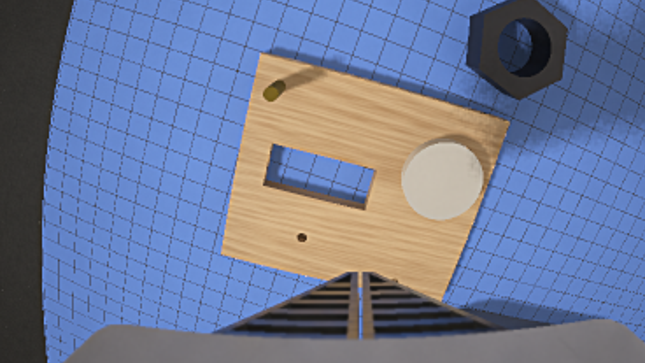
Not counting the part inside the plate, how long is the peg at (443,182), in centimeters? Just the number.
0.7
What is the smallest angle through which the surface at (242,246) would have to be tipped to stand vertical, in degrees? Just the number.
90
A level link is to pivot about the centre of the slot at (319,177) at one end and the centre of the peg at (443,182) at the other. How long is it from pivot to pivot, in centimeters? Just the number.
5.4
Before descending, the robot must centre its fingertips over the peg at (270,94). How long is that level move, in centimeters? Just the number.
5.7
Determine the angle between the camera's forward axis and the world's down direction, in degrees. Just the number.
20
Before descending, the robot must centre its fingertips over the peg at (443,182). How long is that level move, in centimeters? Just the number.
4.0
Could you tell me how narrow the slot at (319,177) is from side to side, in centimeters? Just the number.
2.0
